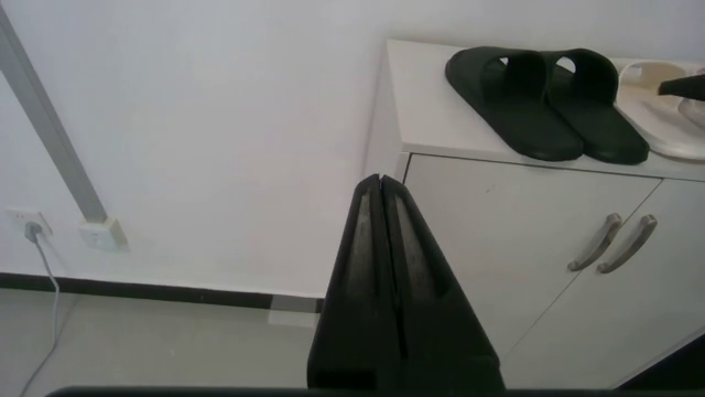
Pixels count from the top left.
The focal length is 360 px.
How far is the cabinet @ 518,243 from me, looking through this camera? Use millimetres.
Answer: About 429 mm
need distance the point at 311,312 to the cabinet @ 518,243
Use millimetres.
Answer: About 746 mm
Camera distance of the point at 662,167? Use millimetres.
Answer: About 366 mm
Depth to the point at 269,292, please. Use millimetres.
Answer: About 1020 mm
